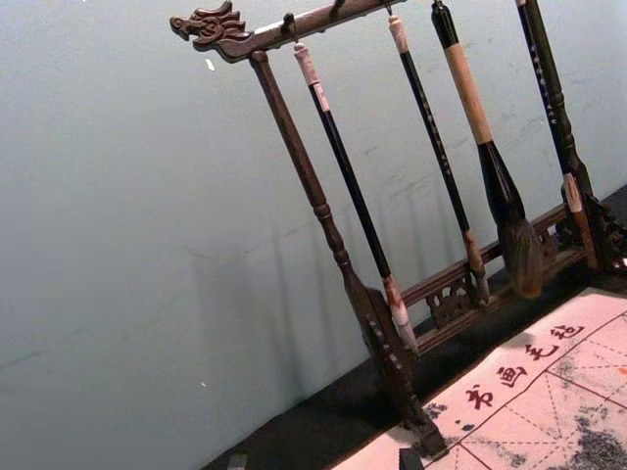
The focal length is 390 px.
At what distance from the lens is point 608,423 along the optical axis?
249mm

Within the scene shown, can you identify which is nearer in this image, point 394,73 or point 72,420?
point 72,420

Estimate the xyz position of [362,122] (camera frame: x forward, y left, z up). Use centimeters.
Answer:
(41.2, -5.1, 11.3)

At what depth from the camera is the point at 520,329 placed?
33.6 cm

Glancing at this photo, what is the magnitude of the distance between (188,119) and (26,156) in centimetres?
13.6

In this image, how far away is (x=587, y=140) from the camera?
517 mm

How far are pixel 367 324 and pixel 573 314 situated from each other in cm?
19.0

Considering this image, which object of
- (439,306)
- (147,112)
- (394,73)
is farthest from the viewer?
(394,73)

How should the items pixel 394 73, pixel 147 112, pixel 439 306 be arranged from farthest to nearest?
1. pixel 394 73
2. pixel 147 112
3. pixel 439 306

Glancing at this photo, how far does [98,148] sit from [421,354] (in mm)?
325

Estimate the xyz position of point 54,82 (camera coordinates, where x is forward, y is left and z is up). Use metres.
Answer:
(0.325, 0.221, 0.125)

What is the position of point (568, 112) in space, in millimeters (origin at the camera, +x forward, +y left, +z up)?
(506, -336, 155)

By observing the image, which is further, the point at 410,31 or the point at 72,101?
the point at 410,31

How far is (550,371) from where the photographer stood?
0.967 ft

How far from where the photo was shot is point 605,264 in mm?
347

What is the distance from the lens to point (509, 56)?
473mm

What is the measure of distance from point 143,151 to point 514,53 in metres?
0.45

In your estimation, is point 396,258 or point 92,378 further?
point 396,258

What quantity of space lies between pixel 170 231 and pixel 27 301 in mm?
129

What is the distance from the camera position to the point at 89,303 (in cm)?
33.8

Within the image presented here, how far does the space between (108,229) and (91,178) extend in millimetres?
46

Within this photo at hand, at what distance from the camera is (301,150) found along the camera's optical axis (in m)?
0.28

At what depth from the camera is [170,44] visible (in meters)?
0.35
